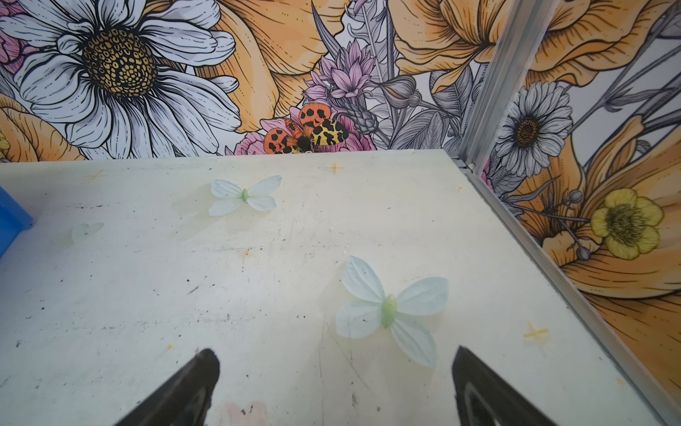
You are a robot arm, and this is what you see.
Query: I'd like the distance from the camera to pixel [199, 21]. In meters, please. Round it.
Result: around 0.32 m
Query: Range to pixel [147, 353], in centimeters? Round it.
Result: around 19 cm
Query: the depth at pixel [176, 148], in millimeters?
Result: around 429 mm
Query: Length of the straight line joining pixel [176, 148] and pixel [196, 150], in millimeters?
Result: around 35 mm
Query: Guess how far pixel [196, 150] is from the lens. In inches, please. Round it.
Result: around 17 in
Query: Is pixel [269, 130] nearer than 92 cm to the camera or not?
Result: yes
